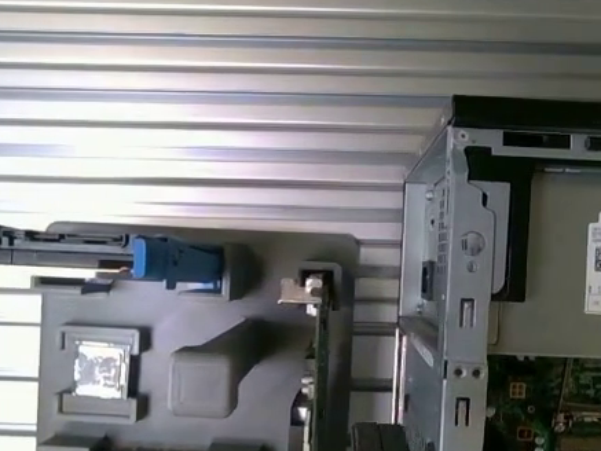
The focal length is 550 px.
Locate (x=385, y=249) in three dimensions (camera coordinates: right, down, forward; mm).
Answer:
(60, 17, 376)

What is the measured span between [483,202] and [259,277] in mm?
201

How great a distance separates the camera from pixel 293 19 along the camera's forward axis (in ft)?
1.29

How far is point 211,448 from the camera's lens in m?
0.36

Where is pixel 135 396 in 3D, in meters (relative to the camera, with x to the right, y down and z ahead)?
(-0.113, 0.118, 0.373)

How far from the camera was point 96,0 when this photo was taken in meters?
0.41

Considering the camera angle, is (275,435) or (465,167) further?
(275,435)

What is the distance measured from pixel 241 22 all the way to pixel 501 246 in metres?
0.27

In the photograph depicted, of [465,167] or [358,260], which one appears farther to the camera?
[358,260]

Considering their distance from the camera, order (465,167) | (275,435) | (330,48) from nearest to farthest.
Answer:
(465,167)
(275,435)
(330,48)

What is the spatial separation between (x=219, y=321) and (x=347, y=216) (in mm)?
114

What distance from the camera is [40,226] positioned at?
39.7 cm

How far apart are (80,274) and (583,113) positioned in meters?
0.22

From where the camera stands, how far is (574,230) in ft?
0.70

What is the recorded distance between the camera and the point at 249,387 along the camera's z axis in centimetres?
36.8

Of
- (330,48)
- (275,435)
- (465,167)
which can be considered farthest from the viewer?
(330,48)

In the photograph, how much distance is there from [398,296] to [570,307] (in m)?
0.17

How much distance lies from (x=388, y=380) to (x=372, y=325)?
4.0 centimetres

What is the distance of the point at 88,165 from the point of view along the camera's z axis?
1.304ft

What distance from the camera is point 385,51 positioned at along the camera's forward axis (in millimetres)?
386

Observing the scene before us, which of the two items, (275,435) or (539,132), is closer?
(539,132)

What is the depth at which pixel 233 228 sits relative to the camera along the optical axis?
382 millimetres

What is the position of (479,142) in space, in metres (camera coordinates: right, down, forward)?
(0.070, -0.032, 0.210)
